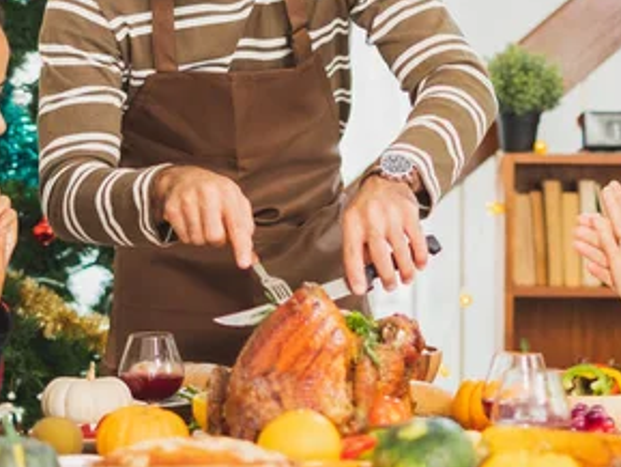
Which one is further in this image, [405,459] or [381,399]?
[381,399]

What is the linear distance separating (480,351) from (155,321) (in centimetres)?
330

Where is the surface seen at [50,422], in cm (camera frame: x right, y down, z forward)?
(-28, 20, 171)

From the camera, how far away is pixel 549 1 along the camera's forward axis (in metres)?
5.88

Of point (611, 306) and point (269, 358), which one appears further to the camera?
point (611, 306)

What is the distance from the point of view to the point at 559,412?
5.77 ft

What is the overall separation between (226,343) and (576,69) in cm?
271

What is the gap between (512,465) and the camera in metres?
1.37

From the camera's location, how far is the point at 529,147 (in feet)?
15.7

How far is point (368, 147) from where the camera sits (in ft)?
18.3

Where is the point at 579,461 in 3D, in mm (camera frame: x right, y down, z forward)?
(265, 224, 1576)

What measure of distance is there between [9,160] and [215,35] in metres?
1.64

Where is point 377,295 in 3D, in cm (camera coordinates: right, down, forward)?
(23, 22, 559)

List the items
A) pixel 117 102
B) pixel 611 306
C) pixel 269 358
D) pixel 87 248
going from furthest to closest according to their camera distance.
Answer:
pixel 611 306 > pixel 87 248 > pixel 117 102 > pixel 269 358

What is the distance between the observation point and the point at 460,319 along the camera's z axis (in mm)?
5635

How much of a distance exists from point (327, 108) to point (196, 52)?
0.24 m

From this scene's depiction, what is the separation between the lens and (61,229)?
8.05 ft

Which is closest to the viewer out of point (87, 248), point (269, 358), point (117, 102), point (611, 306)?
point (269, 358)

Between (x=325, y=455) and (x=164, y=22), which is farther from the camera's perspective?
(x=164, y=22)

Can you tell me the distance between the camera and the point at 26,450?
1387 millimetres

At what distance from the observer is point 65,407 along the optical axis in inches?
80.6

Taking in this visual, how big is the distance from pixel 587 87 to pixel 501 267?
1.03 meters

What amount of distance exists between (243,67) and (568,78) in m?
2.63
